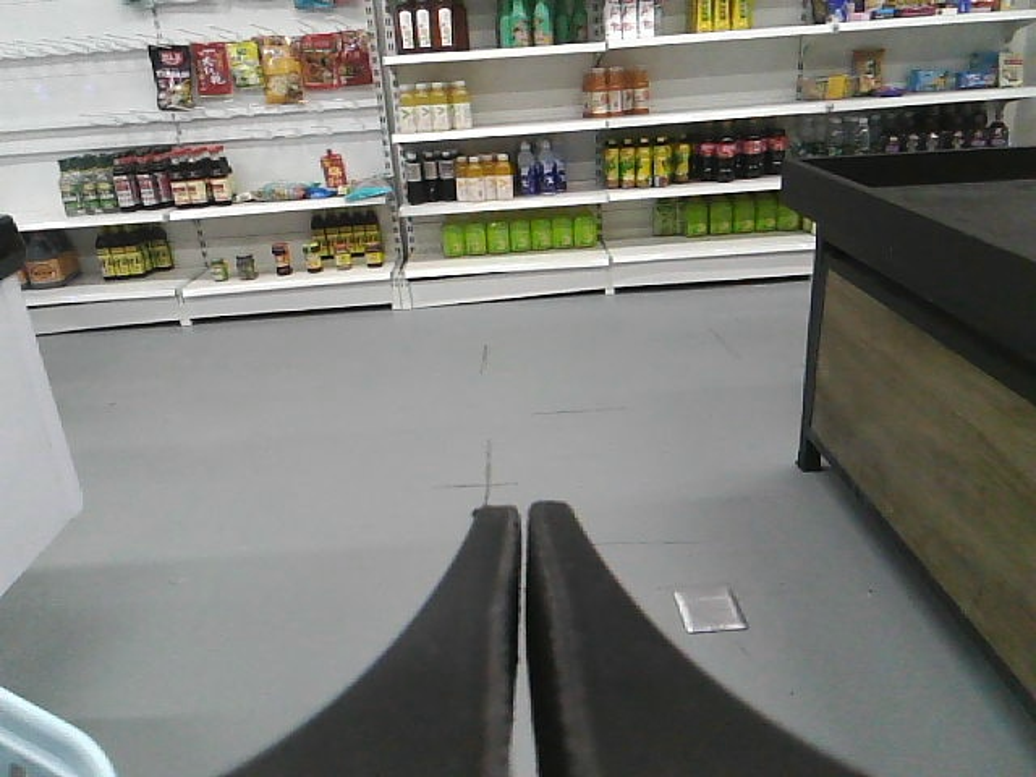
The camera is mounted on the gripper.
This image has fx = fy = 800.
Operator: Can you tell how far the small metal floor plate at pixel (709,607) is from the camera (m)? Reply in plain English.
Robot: The distance from the camera to the small metal floor plate at pixel (709,607) is 1.541 m.
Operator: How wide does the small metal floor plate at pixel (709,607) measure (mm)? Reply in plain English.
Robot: Edge to edge, the small metal floor plate at pixel (709,607) spans 111 mm.
